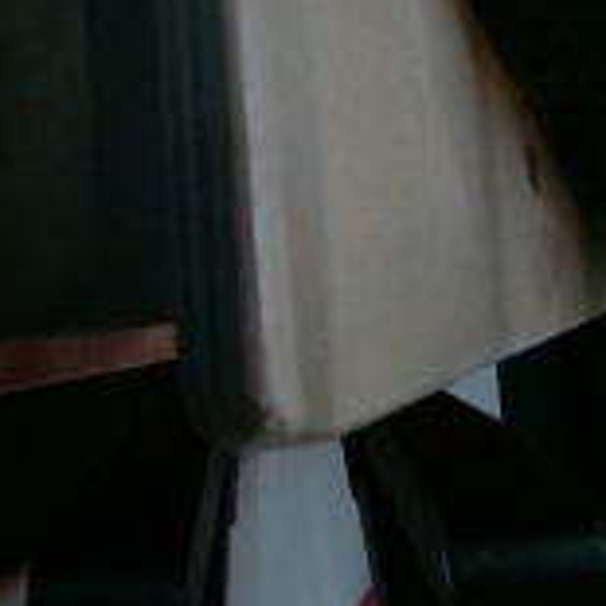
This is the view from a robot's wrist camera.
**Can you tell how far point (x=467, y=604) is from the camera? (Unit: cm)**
I'd estimate 7.4 cm.

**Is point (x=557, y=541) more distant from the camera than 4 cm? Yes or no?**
Yes

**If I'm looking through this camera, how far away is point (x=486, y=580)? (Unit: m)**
Maybe 0.074 m.

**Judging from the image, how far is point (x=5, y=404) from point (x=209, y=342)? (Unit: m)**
Estimated: 0.105 m.

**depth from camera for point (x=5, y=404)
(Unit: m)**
Its depth is about 0.141 m.

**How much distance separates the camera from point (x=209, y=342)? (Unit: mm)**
Looks like 57 mm.

